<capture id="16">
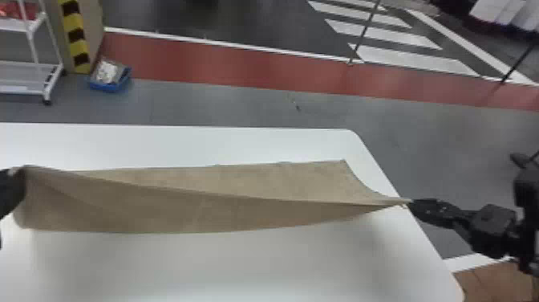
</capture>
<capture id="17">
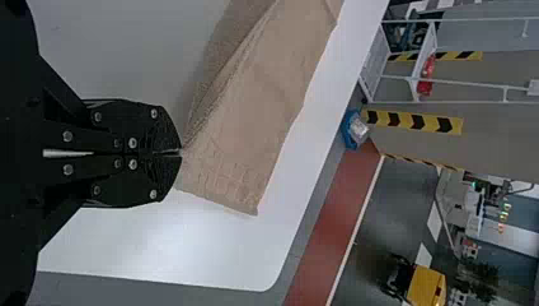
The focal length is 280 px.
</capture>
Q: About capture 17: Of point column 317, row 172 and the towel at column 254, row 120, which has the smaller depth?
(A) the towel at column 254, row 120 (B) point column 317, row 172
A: (A) the towel at column 254, row 120
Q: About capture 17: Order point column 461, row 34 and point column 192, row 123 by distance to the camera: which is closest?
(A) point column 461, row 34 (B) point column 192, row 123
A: (B) point column 192, row 123
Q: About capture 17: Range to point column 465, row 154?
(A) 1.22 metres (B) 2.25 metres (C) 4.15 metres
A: (B) 2.25 metres
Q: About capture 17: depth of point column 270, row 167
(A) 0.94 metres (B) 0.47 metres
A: (B) 0.47 metres
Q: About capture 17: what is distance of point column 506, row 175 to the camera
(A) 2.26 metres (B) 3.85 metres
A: (A) 2.26 metres
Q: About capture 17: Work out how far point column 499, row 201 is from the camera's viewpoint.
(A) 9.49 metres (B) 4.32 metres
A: (A) 9.49 metres
